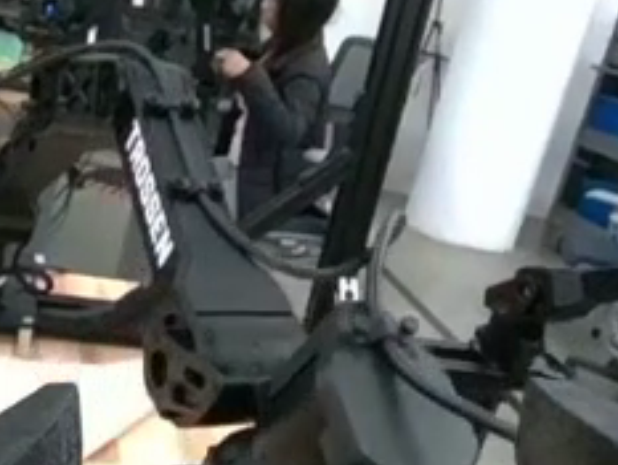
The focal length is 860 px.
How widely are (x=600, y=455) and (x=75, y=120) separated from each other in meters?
0.499

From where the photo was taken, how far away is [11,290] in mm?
848

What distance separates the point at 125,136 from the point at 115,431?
296 mm

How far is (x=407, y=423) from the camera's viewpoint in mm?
321

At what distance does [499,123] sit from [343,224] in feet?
14.193

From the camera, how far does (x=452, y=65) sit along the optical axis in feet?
16.640

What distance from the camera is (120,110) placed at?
1.667 feet

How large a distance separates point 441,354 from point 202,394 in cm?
69.8

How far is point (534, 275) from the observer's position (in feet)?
3.215

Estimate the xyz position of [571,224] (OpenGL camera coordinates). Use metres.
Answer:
(1.635, 0.042, -5.641)

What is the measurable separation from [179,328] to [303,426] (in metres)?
0.079

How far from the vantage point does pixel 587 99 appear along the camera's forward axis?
5668 mm

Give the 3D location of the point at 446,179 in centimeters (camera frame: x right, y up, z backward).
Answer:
(79.1, 30.6, -520.0)

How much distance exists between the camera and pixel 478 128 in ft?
16.616

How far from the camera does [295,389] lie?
0.355 m

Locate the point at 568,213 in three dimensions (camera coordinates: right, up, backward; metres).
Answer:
(1.643, 0.111, -5.731)

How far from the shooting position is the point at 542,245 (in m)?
5.580

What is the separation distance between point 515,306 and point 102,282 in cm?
47.6
